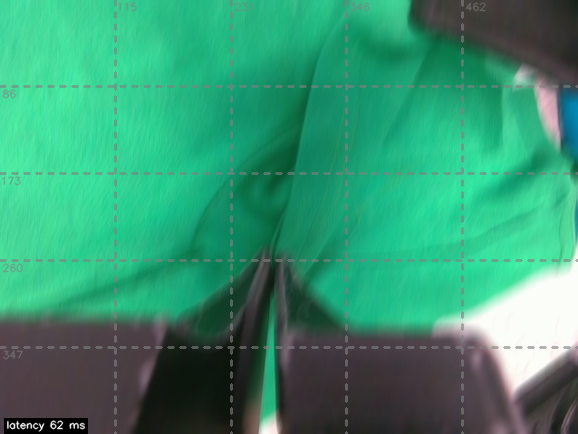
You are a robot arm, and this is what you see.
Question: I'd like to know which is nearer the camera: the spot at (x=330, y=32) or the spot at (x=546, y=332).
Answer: The spot at (x=330, y=32).

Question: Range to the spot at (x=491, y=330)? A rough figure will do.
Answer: Approximately 26 centimetres.

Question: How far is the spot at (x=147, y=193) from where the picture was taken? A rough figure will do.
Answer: Approximately 14 centimetres.

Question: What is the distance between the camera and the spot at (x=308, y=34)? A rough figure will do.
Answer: Approximately 15 centimetres.

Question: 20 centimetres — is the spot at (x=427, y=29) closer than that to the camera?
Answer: Yes.

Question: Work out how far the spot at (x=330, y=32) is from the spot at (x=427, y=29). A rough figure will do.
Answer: Approximately 4 centimetres.

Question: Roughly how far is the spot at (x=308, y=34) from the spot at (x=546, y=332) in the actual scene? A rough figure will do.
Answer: Approximately 29 centimetres.

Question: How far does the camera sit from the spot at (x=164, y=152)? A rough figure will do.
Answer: Approximately 14 centimetres.

